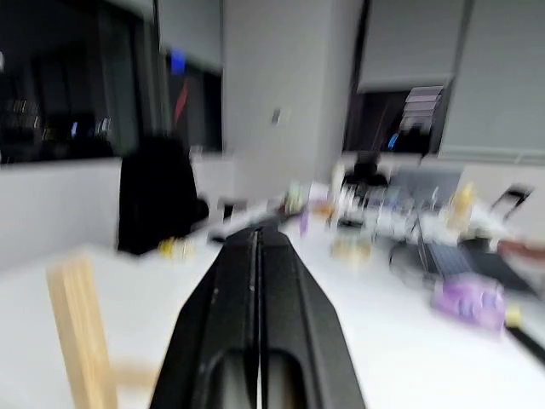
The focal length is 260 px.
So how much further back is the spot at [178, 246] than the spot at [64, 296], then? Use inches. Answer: 21 inches
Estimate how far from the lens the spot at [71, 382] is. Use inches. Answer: 9 inches
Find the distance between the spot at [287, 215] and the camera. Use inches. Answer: 40 inches
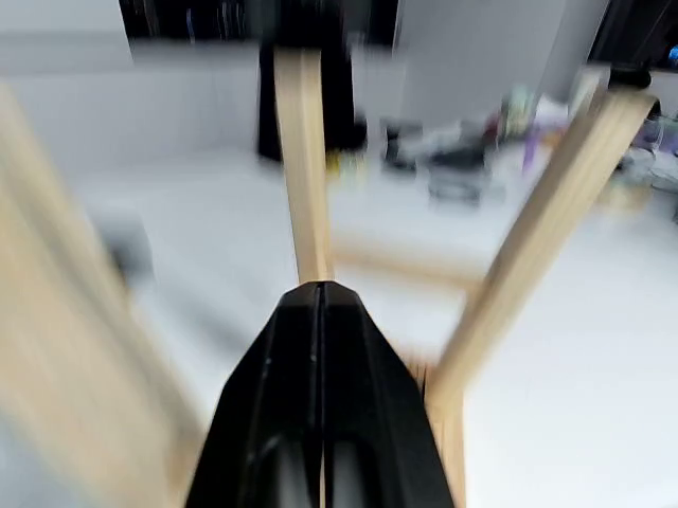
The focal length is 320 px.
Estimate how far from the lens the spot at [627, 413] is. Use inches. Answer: 11 inches
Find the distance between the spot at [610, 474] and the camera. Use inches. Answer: 9 inches
